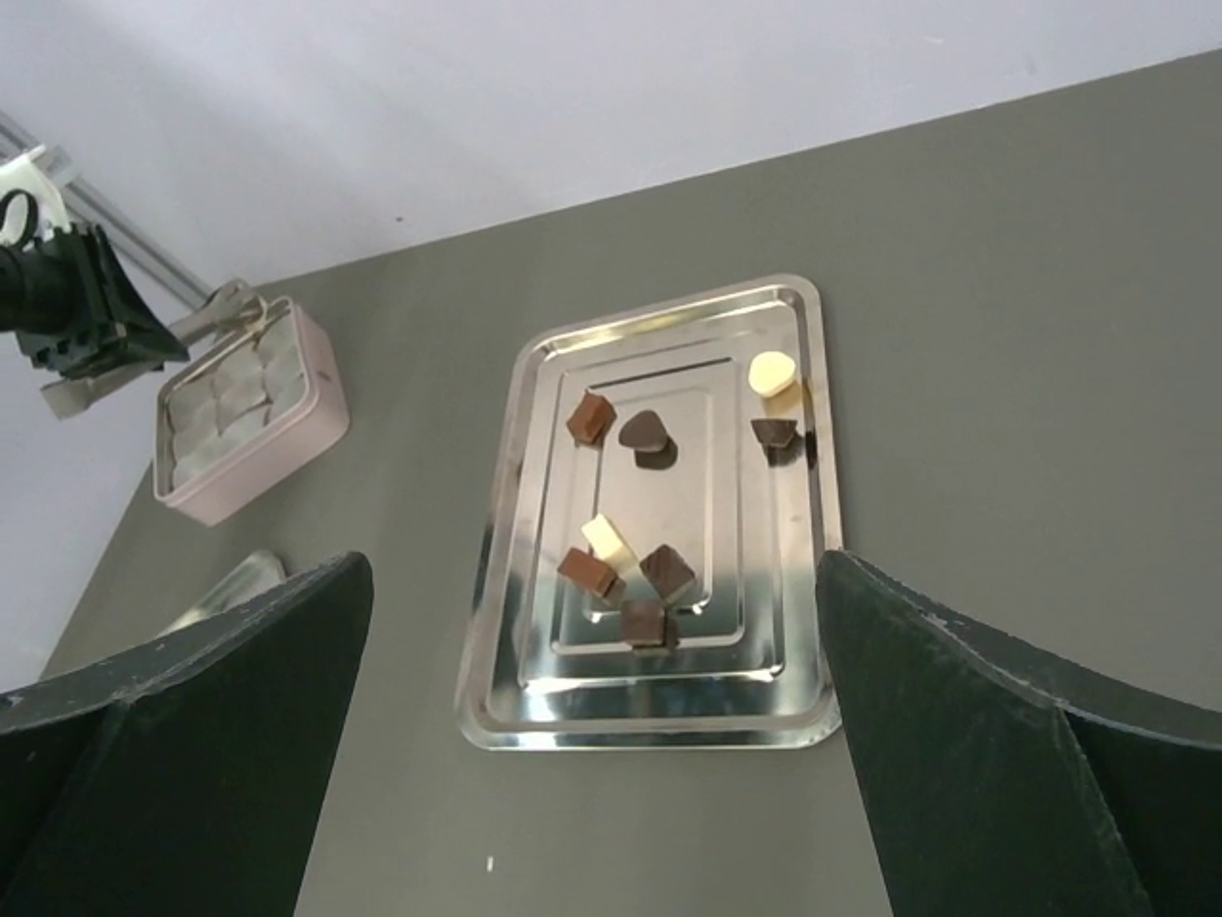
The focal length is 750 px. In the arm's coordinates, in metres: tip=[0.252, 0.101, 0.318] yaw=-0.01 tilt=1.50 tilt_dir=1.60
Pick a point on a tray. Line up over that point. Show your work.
Tray: at (548, 679)
Where the gripper would land: (839, 828)
Offset right in the picture ≈ -0.170 m
Offset up in the picture ≈ 0.101 m
Picture right, in the arm's axes = (cos(yaw), sin(yaw)) = (cos(-0.01), sin(-0.01)) = (1.000, -0.010)
Picture up, in the arm's axes = (-sin(yaw), cos(yaw)) = (0.010, 1.000)
Move = offset right × picture right + offset up × picture up = -0.170 × (1.000, -0.010) + 0.101 × (0.010, 1.000) = (-0.169, 0.103) m
Target = tip + move = (0.252, 0.101) + (-0.169, 0.103) = (0.083, 0.204) m
Length of the move = √((-0.169)² + 0.103²) = 0.198 m
Lined up to begin with (within 0.02 m)? 0.198 ≥ 0.02, so no
